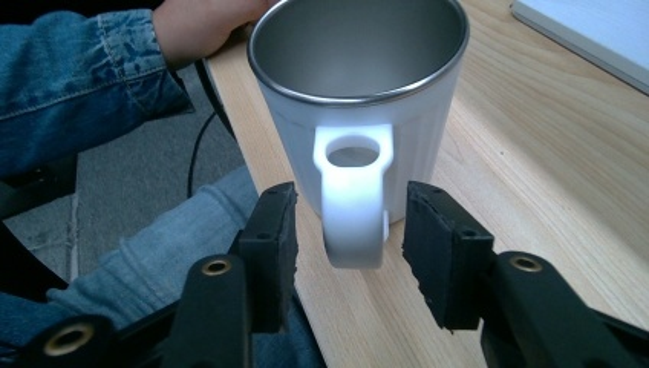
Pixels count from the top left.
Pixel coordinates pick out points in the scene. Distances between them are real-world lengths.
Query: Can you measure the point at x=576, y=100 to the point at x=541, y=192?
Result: About 8.4 centimeters.
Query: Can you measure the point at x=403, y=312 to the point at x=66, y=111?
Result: About 29.6 centimeters.
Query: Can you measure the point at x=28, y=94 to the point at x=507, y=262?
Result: About 33.6 centimeters.
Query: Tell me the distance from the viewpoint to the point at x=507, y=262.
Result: About 6.8 centimeters.
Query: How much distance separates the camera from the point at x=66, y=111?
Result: About 26.8 centimeters.
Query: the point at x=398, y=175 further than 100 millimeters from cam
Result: Yep.
